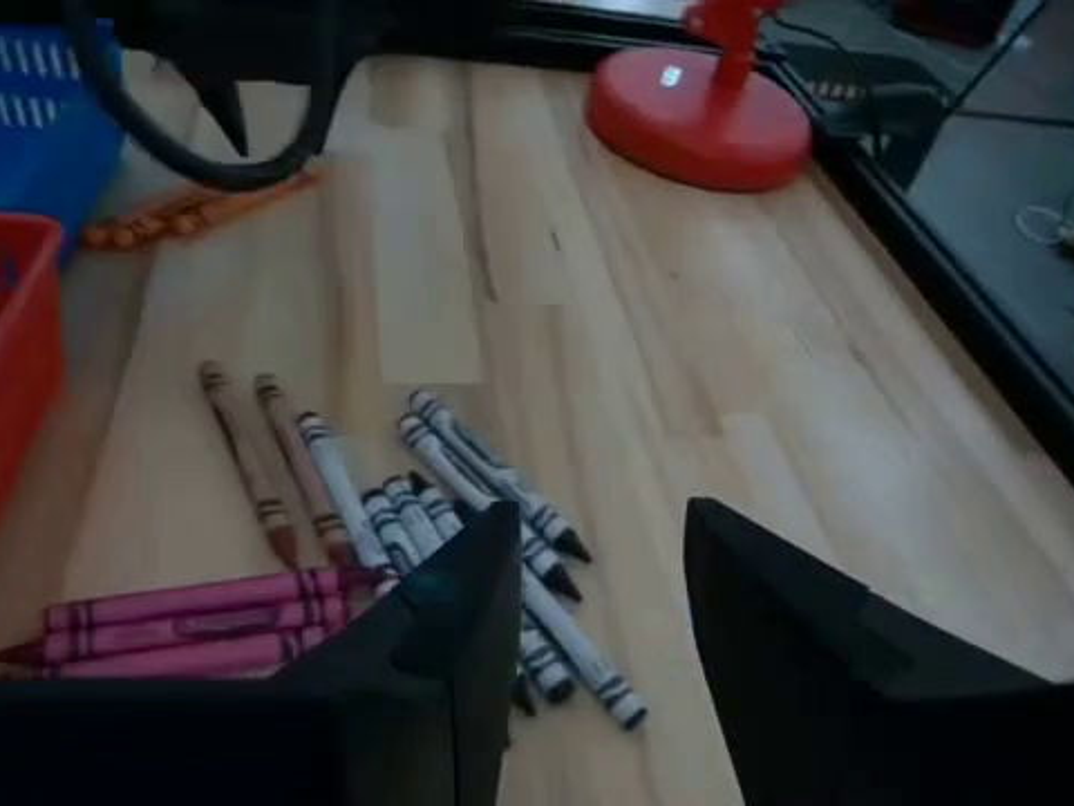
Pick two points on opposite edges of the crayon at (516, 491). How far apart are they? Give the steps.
Actual size ≈ 9.1 cm
Edge pixels: (413, 392), (589, 561)
Size in pixels = √((589 - 413)² + (561 - 392)²) = 244 px
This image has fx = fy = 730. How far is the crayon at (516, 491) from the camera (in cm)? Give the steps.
Depth = focal length · actual size / size in pixels = 730 · 9.1 / 244 = 27.2 cm
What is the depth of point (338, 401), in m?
0.274
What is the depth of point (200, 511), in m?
0.233
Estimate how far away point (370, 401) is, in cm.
27.7
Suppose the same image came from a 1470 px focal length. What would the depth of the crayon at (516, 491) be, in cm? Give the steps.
Depth = focal length · actual size / size in pixels = 1470 · 9.1 / 244 = 54.8 cm
